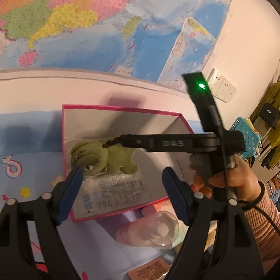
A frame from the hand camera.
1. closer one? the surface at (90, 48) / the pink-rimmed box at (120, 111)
The surface at (90, 48)
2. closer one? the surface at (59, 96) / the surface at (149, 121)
The surface at (59, 96)
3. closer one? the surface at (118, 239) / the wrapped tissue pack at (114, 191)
The surface at (118, 239)
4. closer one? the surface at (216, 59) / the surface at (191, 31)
The surface at (191, 31)
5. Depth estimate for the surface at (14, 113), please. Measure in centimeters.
17.8 cm
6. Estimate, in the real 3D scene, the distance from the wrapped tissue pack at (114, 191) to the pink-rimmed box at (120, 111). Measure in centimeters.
15.1 cm
